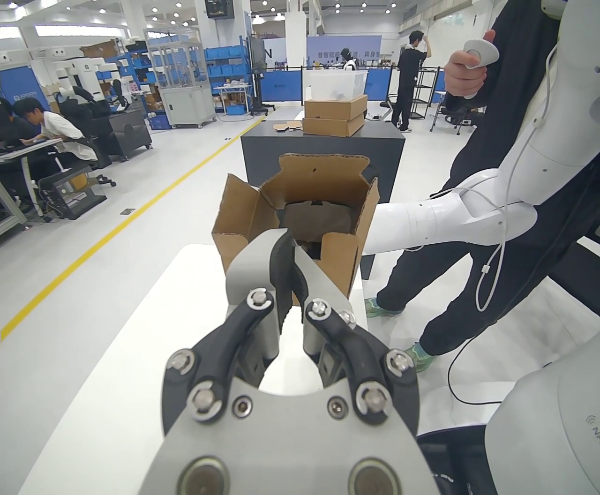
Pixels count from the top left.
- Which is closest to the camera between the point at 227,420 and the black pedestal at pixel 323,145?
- the point at 227,420
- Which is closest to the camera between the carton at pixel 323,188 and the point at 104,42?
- the carton at pixel 323,188
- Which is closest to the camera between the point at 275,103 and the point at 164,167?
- the point at 164,167
